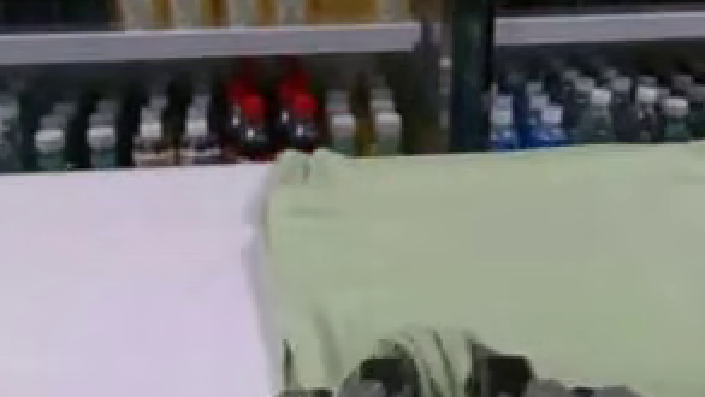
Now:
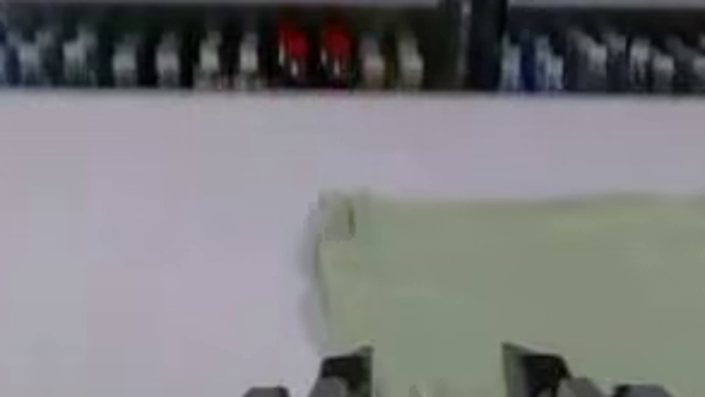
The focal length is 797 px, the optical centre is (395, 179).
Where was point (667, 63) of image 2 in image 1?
[679, 102]
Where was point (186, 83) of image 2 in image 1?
[124, 156]
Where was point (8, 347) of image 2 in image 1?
out of view
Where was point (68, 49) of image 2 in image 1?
out of view
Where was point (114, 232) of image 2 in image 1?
out of view
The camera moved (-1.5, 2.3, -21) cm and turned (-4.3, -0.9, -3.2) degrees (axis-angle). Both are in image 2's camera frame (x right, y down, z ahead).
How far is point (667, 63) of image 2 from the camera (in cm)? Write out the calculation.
In image 1: (679, 102)
Lens distortion: small
Without the rotation = (679, 102) rotated by (4.3, 0.9, 3.2) degrees = (702, 57)
Disparity in x = 702 - 667 = 35 px
Pixels from centre = 702 - 395 = 307 px
Depth = (focal length × move right - pixels from centre × move ahead) / disparity = (797 × (-1.5) - 307 × (-21)) / 35 = (-1195.5 - (-6447)) / 35 = 5251.5 / 35 = 150.0 cm
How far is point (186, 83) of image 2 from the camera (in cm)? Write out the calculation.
In image 1: (124, 156)
Lens distortion: small
Without the rotation = (124, 156) rotated by (4.3, 0.9, 3.2) degrees = (140, 81)
Disparity in x = 140 - 186 = -46 px
Pixels from centre = 140 - 395 = -255 px
Depth = (focal length × move right - pixels from centre × move ahead) / disparity = (797 × (-1.5) - (-255) × (-21)) / (-46) = (-1195.5 - 5355) / (-46) = -6550.5 / (-46) = 142.4 cm
